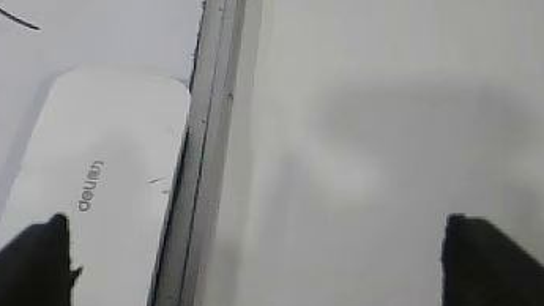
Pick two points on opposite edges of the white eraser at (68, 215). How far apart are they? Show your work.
True span ≈ 6.3 cm
Edge pixels: (8, 203), (163, 234)
Span in pixels = √((163 - 8)² + (234 - 203)²) = 158 px
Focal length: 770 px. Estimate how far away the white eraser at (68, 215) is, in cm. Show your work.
Distance = focal length · true span / span in pixels = 770 · 6.3 / 158 = 30.7 cm
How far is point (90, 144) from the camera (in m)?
0.33
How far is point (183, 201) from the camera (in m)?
0.34
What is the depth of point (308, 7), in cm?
42.7
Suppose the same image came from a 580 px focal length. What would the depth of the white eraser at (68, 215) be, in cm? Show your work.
Distance = focal length · true span / span in pixels = 580 · 6.3 / 158 = 23.1 cm
